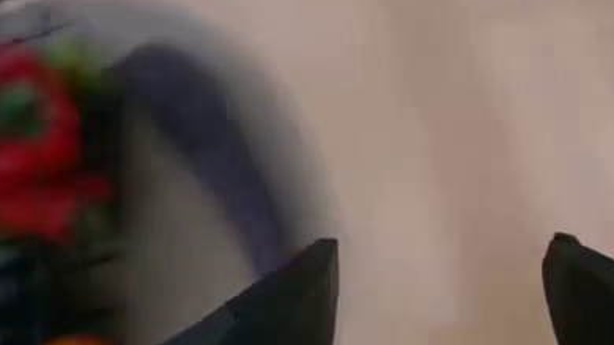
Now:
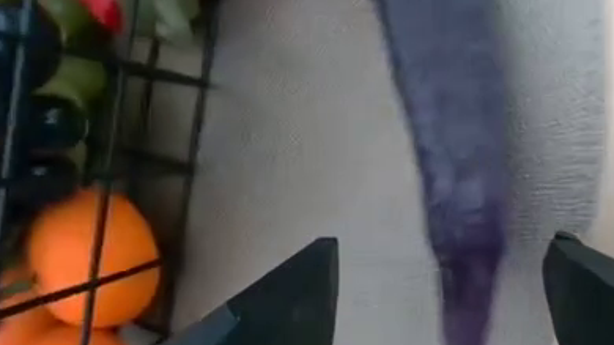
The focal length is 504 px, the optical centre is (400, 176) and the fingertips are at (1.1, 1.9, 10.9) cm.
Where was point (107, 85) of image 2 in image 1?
[54, 281]
